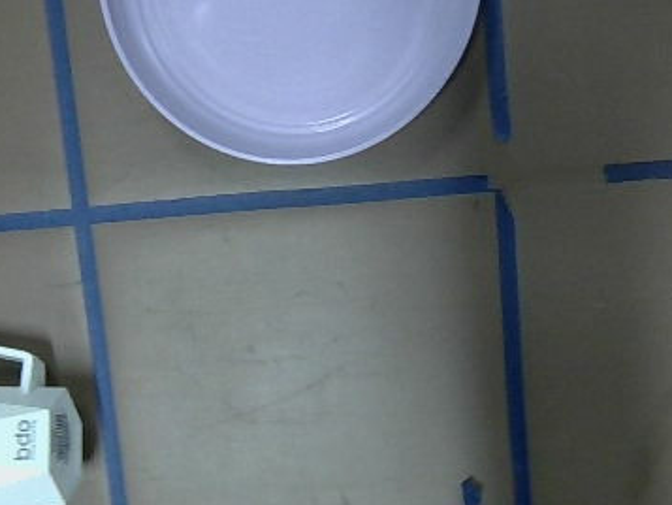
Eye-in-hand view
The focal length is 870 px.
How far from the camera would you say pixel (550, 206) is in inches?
The depth of pixel (550, 206) is 19.0 in.
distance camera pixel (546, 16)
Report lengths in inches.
Pixel (546, 16) lies at roughly 18.4 in from the camera.
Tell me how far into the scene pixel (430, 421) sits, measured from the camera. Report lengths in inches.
Pixel (430, 421) sits 19.9 in from the camera.
